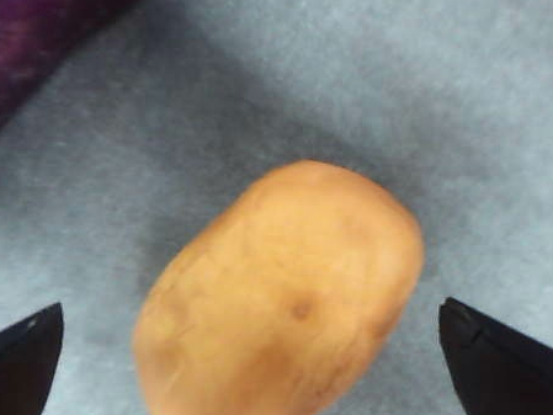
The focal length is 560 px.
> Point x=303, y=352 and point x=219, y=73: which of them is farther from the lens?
Point x=219, y=73.
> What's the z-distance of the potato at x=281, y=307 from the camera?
Around 13.2 cm.
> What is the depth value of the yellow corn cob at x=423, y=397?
Not in frame.
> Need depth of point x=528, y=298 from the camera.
Around 17.6 cm.
